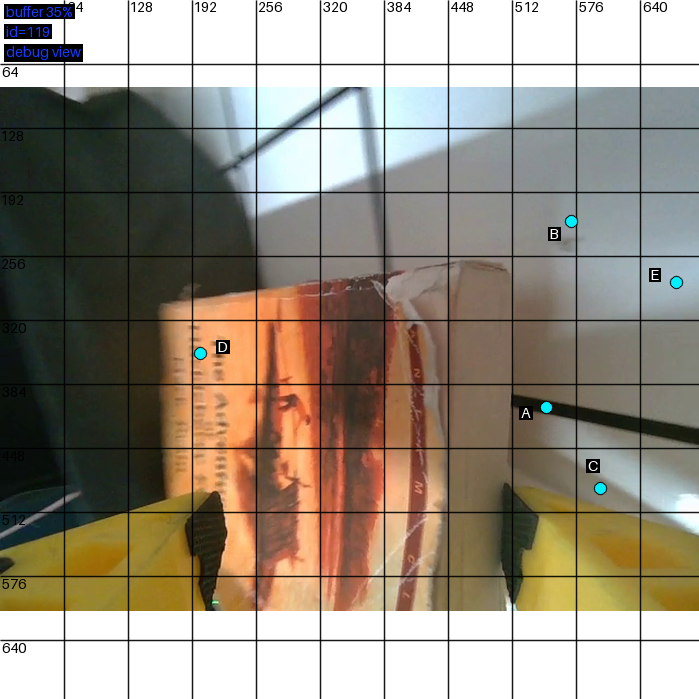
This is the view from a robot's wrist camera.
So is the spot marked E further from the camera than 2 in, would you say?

Yes

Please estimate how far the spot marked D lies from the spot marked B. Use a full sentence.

Taking depth into account, the spot marked D and the spot marked B are 5.3 in apart.

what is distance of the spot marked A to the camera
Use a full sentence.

The spot marked A is at a depth of 4.4 in.

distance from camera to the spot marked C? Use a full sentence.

Measured from the camera, the spot marked C is 4.2 in away.

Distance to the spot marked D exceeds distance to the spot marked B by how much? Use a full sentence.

The depth gap between the spot marked B and the farther spot marked D is 2.9 in.

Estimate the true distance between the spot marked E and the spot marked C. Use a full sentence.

Between the spot marked E and the spot marked C, the distance is 2.1 in.

